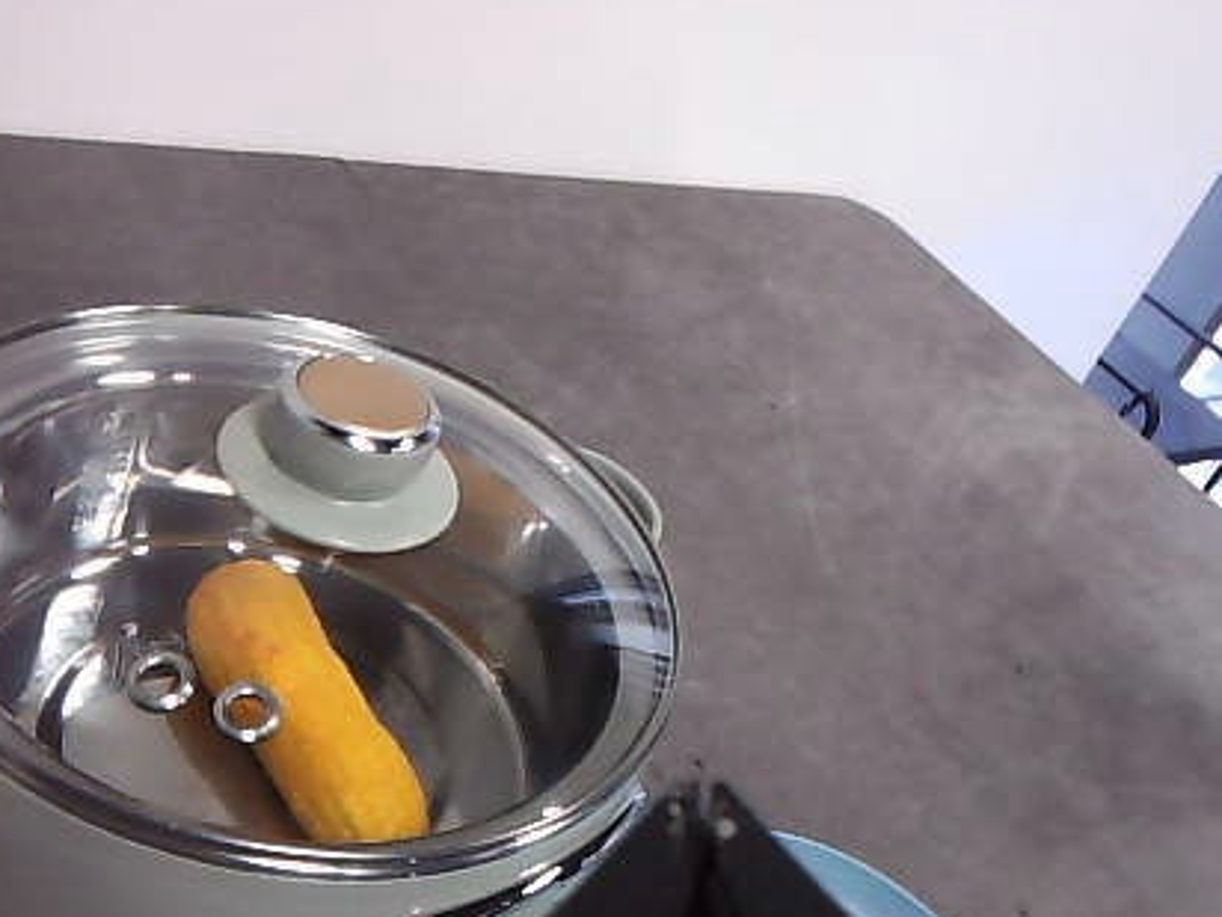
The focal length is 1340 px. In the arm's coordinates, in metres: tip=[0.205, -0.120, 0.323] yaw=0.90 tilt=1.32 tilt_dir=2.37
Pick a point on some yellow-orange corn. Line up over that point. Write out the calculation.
Yellow-orange corn: pixel (306, 704)
Where the gripper would land: below the image
Gap right in the image ≈ -0.046 m
Gap up in the image ≈ 0.230 m
Image right, in the arm's axes = (cos(yaw), sin(yaw)) = (cos(0.90), sin(0.90)) = (0.622, 0.783)
Image up, in the arm's axes = (-sin(yaw), cos(yaw)) = (-0.783, 0.622)
Move = gap right × image right + gap up × image up = -0.046 × (0.622, 0.783) + 0.230 × (-0.783, 0.622) = (-0.209, 0.107) m
Goal = tip + move = (0.205, -0.120) + (-0.209, 0.107) = (-0.004, -0.013) m
Distance to move = √((-0.209)² + 0.107²) = 0.235 m
Lined up before the move (within 0.02 m)? 0.235 ≥ 0.02, so no
